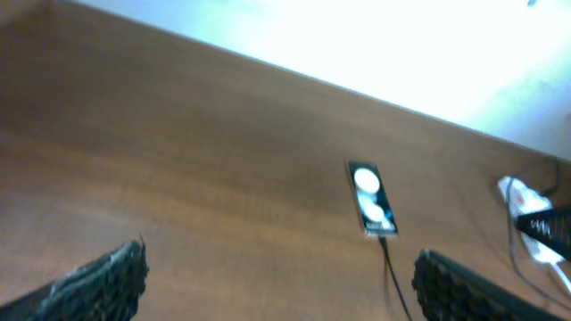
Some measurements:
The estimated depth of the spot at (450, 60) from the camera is 71.9cm.
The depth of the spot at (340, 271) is 45.9cm.
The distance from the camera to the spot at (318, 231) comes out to 49.3cm.
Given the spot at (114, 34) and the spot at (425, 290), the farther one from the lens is the spot at (114, 34).
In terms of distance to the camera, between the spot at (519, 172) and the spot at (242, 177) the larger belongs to the spot at (519, 172).
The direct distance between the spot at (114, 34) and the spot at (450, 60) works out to 80.7cm.
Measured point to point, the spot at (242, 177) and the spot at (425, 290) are 43.8cm apart.
